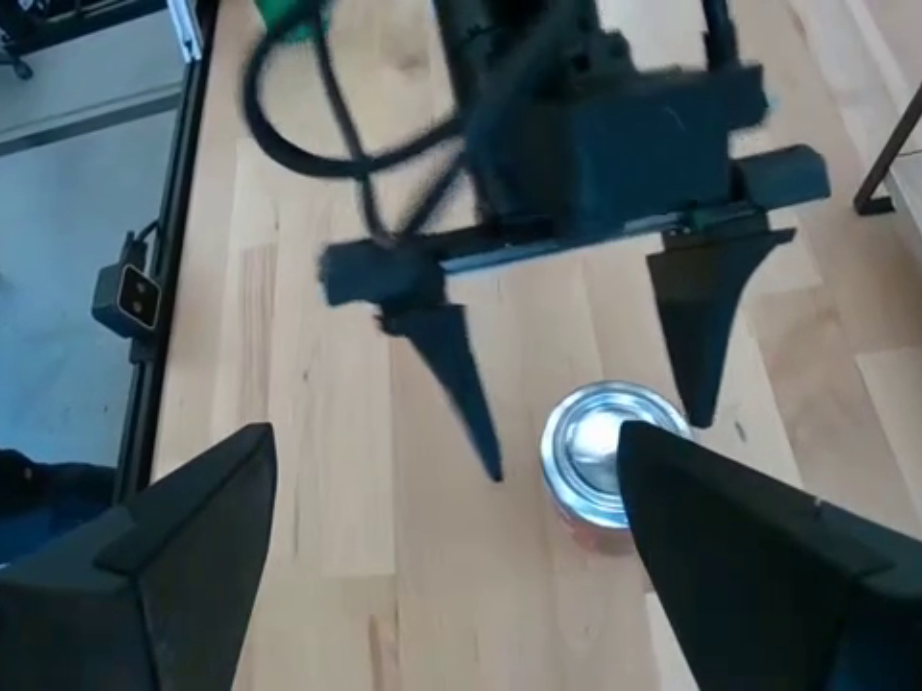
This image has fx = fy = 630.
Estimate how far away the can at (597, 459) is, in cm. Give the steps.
Real size ≈ 6.5 cm
Endpoints: (561, 513), (645, 389)
Apparent size = √((645 - 561)² + (513 - 389)²) = 150 px
Distance = focal length · real size / apparent size = 630 · 6.5 / 150 = 27.3 cm
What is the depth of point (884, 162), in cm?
36.4
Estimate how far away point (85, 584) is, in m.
0.056
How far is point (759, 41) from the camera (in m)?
0.477
